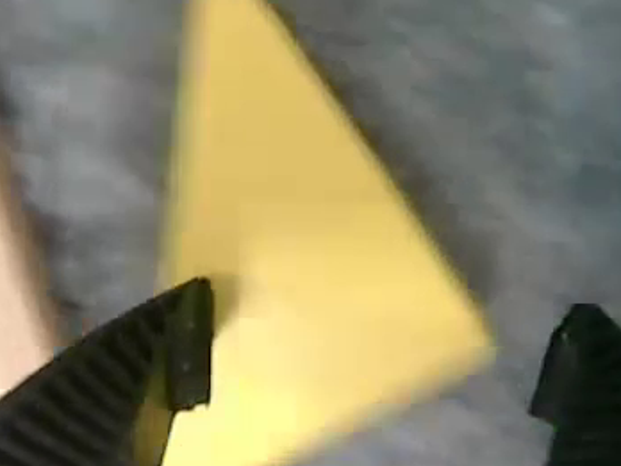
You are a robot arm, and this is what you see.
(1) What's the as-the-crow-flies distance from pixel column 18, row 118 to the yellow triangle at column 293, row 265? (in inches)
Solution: Roughly 1.8 in in a straight line.
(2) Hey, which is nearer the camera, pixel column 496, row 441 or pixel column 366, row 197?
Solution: Pixel column 366, row 197 is in front.
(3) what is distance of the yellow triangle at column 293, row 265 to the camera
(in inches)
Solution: The yellow triangle at column 293, row 265 sits about 4.6 in away.
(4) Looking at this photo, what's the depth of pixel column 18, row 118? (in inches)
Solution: That's 4.5 in.
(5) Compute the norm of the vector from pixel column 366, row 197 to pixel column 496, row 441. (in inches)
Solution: 2.1 in
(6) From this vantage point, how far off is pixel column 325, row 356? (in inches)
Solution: 4.9 in, roughly.
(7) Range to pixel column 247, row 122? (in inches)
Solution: Estimated at 4.3 in.
